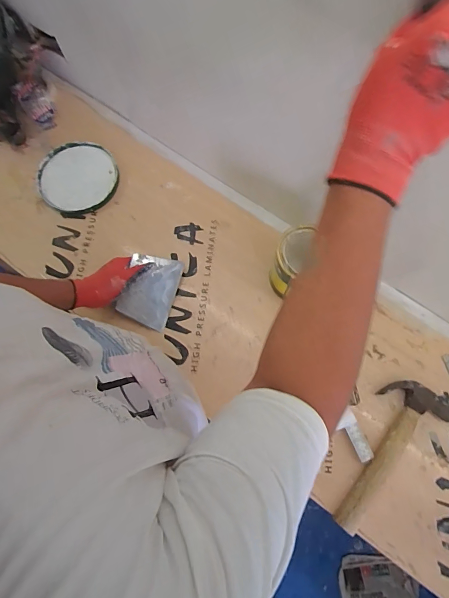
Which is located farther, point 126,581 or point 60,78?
point 60,78

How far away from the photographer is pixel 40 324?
0.967ft

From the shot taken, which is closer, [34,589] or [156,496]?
[34,589]

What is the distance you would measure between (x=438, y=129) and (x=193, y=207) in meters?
0.551

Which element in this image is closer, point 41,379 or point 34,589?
point 34,589

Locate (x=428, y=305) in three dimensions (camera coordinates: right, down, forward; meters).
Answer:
(0.402, 0.014, 0.686)

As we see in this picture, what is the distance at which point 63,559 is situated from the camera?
167mm

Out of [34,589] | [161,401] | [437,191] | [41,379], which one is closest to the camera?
[34,589]

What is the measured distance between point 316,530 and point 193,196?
1496mm

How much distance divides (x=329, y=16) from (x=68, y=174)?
0.586m

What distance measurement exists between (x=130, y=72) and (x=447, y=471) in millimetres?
951

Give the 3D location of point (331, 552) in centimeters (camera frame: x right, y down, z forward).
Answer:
(43.7, 103.8, 142.0)

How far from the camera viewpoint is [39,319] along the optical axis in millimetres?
299

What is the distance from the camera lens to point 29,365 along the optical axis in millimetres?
256

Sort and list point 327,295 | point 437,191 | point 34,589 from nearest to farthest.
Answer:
point 34,589
point 327,295
point 437,191

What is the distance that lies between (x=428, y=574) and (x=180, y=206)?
0.809 metres

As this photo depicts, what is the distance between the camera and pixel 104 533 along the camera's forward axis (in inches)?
7.05

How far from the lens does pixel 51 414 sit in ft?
0.774

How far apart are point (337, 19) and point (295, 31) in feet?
0.198

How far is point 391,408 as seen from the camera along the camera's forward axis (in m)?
0.640

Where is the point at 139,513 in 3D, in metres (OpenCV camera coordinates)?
(-0.048, 0.121, 0.199)

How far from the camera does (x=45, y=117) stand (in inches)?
31.95

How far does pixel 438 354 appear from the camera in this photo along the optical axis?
67.0 centimetres
